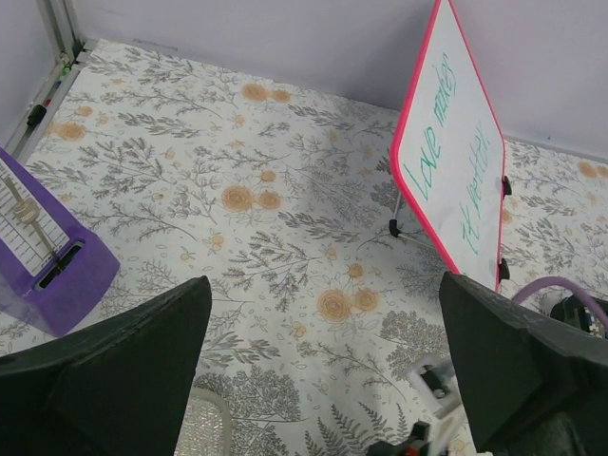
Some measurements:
I want to know how far the purple metronome at (7, 233) is from the camera. (Unit: m) Answer in JSON.
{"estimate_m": 0.310}
How far from the camera would you say pixel (241, 276) is, in m? Answer in JSON.
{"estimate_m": 0.471}
Range to pixel (58, 85), in m? Answer in JSON.
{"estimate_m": 0.599}
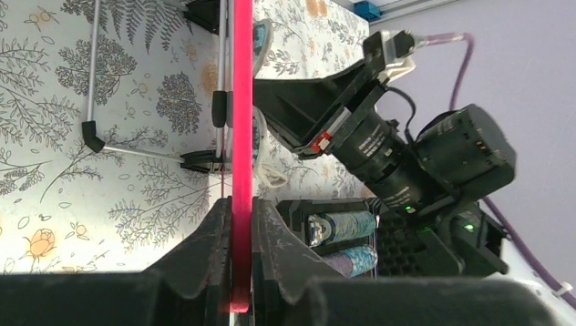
I want to know how far the whiteboard at (242, 73) is from the camera. (Unit: m) Answer in JSON.
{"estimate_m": 0.117}
How far from the camera would you say pixel (1, 222) is, in m? Answer in JSON.
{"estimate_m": 0.239}
Range to pixel (328, 17), in m? Answer in JSON.
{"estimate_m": 0.684}
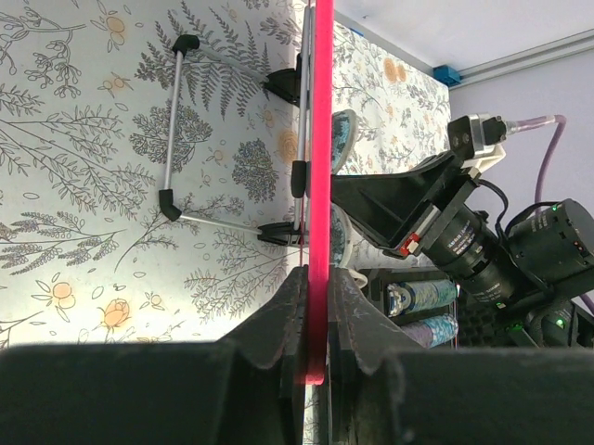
I want to know how far the flower-printed cloth at (45, 185) is from the camera. (Unit: m) Answer in JSON.
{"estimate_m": 0.260}
How far from the camera would you say pixel (269, 335) is, in m? Answer in JSON.
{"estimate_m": 0.083}
Range to pixel (338, 62), in m? Answer in JSON.
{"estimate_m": 0.516}
